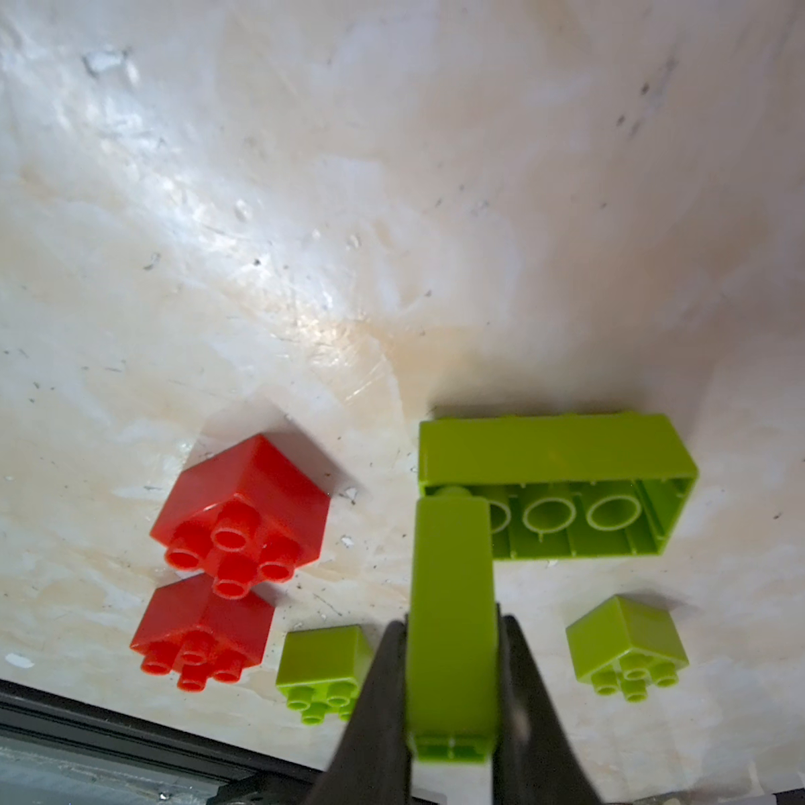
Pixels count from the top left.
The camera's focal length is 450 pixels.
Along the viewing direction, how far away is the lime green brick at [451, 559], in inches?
~3.4 inches

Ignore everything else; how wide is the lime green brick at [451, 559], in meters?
~0.015 meters

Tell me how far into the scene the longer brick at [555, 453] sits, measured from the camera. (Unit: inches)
~4.1 inches

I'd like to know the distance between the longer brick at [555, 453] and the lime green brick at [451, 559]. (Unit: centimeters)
~3.5 centimeters

